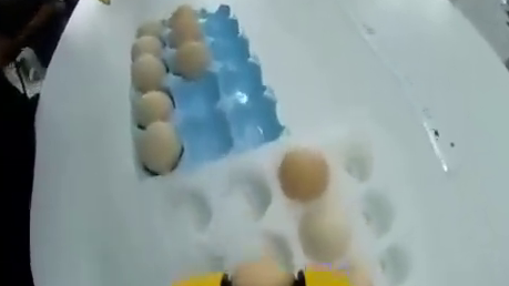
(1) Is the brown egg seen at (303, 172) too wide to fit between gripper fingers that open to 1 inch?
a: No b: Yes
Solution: b: Yes
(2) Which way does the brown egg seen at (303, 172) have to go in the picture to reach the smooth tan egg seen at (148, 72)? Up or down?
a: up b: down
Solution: a: up
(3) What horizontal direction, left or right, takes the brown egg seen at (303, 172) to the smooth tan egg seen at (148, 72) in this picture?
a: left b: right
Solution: a: left
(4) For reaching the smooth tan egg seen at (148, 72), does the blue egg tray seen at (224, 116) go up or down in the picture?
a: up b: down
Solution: a: up
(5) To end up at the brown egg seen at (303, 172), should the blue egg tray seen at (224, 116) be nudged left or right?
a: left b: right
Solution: b: right
